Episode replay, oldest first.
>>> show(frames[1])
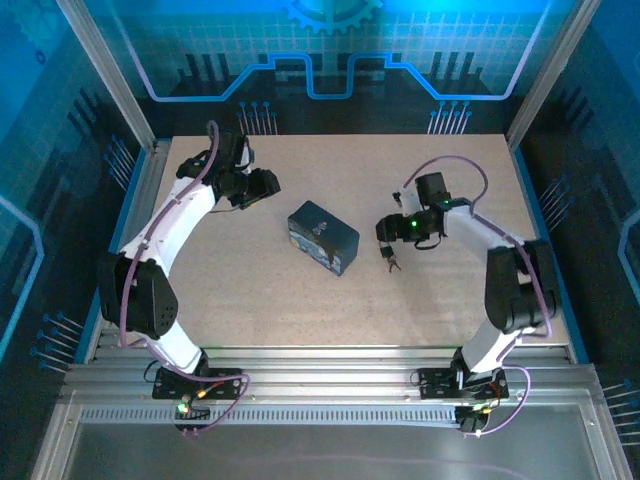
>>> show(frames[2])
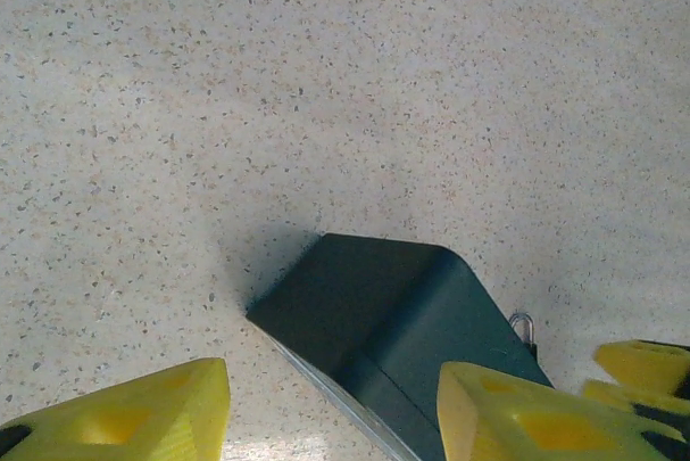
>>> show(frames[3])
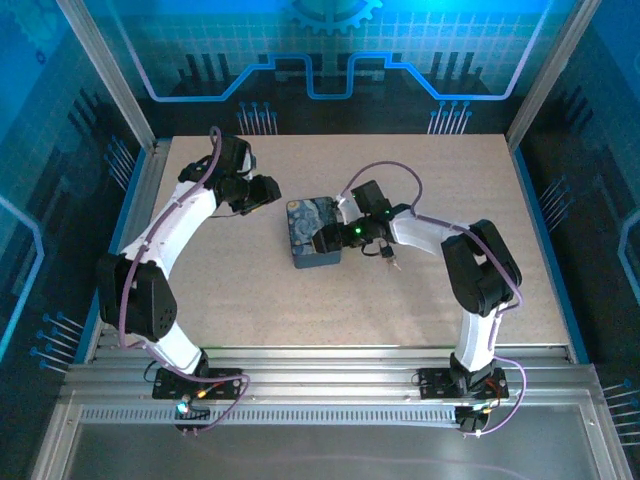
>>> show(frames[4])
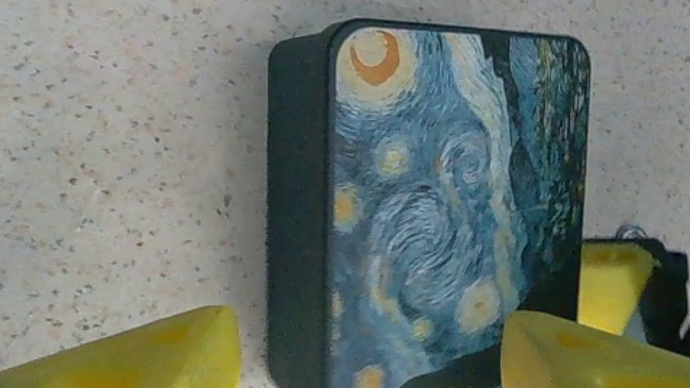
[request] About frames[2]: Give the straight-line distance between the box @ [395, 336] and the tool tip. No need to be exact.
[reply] The fingertips are 10 cm from the box @ [395, 336].
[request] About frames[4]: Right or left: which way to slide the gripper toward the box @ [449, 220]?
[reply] Right, that's it.
